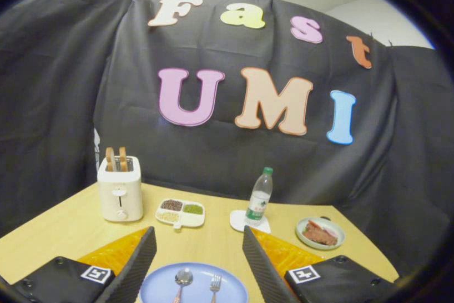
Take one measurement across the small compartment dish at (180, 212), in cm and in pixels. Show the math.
Real span ≈ 15.7 cm
Opposite edges: (155, 210), (204, 218)
Apparent span = √((204 − 155)² + (218 − 210)²) = 50 px
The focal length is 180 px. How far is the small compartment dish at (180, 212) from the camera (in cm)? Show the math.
Distance = focal length × real span ÷ apparent span = 180 × 15.7 ÷ 50 = 56.5 cm
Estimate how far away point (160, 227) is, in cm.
48.1
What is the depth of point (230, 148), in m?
0.784
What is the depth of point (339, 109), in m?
0.665
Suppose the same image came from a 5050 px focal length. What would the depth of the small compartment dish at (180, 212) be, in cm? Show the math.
Distance = focal length × real span ÷ apparent span = 5050 × 15.7 ÷ 50 = 1585.7 cm
